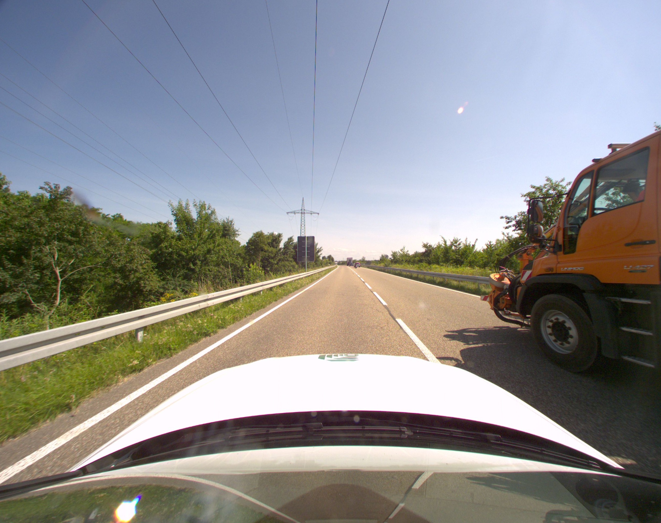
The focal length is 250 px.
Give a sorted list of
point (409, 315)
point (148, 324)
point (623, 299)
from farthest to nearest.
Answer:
1. point (409, 315)
2. point (148, 324)
3. point (623, 299)

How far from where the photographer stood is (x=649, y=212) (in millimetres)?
2523

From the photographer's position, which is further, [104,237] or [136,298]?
[136,298]

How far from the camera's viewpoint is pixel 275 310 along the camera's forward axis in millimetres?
8051

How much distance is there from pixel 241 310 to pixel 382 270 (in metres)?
33.3

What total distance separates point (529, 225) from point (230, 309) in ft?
22.6

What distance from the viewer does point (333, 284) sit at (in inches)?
705

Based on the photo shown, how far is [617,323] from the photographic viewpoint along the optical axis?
2768 mm

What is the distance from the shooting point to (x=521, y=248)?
536 cm

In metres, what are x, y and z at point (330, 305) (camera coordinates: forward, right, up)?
(8.94, -0.18, -1.60)

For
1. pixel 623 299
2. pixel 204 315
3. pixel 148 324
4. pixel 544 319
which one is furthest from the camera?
pixel 204 315

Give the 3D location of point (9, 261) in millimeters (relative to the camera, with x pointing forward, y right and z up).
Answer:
(9266, -12215, -36)

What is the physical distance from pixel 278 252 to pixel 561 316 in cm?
3719

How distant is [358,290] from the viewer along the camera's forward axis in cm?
1350

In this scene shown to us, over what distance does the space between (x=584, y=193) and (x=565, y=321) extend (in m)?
1.71

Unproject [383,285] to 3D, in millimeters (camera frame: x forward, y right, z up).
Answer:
(16259, 3199, -1648)

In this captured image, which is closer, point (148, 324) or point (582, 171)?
point (582, 171)

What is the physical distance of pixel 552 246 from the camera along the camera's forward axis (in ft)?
12.0

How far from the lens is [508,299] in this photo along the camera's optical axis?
187 inches

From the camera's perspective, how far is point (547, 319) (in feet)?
12.2

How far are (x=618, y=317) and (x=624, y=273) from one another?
514mm

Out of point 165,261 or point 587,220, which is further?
point 165,261

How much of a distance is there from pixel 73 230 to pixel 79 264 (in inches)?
59.2
